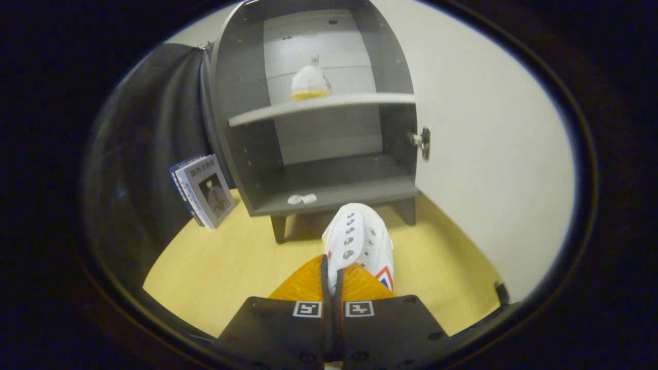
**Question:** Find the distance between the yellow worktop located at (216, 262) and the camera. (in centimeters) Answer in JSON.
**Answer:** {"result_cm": 32.6}

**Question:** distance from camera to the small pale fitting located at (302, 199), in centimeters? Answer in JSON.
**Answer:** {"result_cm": 33.6}

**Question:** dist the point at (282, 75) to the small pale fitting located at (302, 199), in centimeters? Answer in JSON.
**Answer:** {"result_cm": 44.7}

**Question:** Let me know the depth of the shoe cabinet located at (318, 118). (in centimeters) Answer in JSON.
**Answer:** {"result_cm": 49.1}

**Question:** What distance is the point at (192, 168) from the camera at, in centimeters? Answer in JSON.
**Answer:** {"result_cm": 36.2}

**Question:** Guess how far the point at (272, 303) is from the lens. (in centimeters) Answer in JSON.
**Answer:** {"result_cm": 6.2}

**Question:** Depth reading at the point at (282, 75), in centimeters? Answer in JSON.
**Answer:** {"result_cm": 38.5}

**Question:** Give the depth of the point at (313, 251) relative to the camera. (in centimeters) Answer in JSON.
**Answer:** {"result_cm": 36.1}

